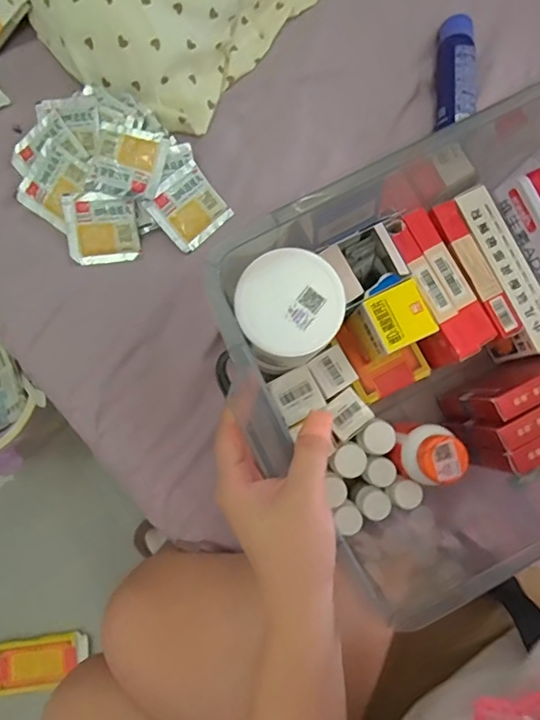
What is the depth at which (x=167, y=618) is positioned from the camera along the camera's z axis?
411 millimetres

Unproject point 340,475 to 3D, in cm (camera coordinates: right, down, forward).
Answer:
(6.3, 10.4, 45.2)

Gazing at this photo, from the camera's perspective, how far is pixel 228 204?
515mm

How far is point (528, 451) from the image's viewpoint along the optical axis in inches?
15.88

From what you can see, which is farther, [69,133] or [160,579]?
[69,133]

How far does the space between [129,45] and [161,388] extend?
1.068 feet

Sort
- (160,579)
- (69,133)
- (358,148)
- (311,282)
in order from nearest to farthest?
1. (311,282)
2. (160,579)
3. (69,133)
4. (358,148)

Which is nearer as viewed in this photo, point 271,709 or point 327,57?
point 271,709

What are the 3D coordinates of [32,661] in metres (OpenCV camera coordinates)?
(-0.387, 0.492, 0.821)

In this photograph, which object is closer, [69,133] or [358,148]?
[69,133]

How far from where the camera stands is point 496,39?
1.841 ft

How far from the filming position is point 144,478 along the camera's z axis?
47.0 cm

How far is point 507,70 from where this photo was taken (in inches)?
21.65

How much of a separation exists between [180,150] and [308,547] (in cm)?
39.0

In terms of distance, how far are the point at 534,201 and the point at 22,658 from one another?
96.3 cm

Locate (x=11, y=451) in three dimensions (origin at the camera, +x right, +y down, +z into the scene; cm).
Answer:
(-33.6, 11.9, 65.5)

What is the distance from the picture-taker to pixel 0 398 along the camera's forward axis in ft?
2.23

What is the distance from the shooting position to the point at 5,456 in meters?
0.66

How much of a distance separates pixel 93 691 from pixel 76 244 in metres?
0.42

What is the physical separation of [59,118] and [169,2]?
0.494ft

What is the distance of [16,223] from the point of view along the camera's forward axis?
489mm

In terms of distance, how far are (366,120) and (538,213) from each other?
211mm

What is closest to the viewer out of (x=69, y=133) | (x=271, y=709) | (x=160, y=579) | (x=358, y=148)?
(x=271, y=709)
